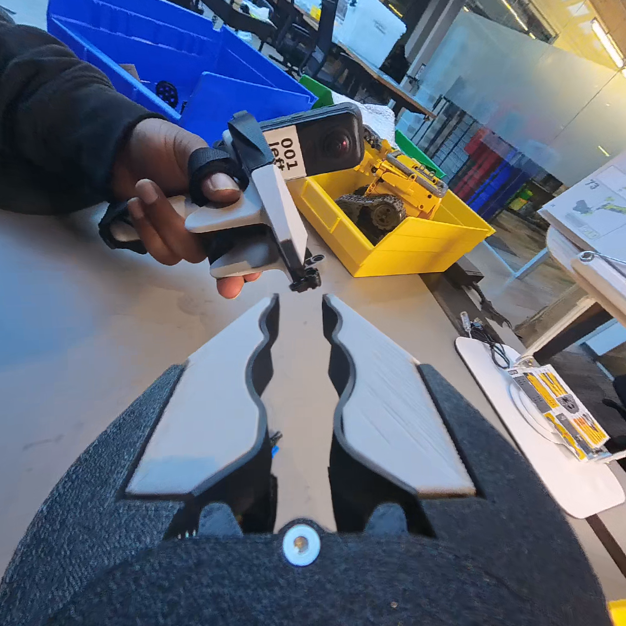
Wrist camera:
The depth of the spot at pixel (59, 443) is 0.5 ft.
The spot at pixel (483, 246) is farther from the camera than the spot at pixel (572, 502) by 12.8 ft.
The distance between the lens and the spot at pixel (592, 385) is 8.9 ft.
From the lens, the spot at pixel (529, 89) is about 13.9 ft away.
